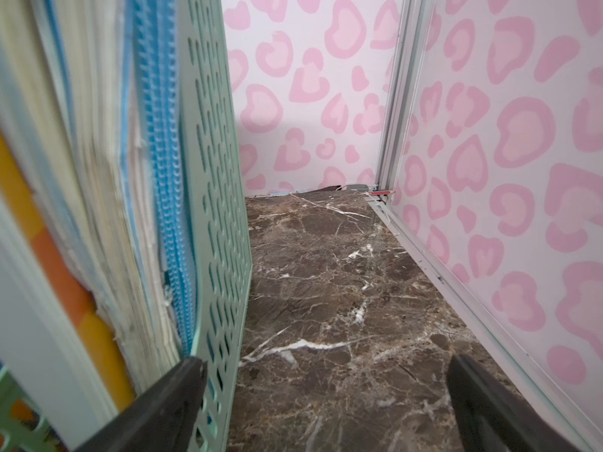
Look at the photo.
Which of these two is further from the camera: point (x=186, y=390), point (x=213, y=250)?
point (x=213, y=250)
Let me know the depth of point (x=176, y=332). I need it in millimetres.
approx. 124 millimetres
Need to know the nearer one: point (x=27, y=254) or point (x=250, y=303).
point (x=27, y=254)
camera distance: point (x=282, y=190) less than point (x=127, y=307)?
no
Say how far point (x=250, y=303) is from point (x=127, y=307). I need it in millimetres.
approx. 181 millimetres
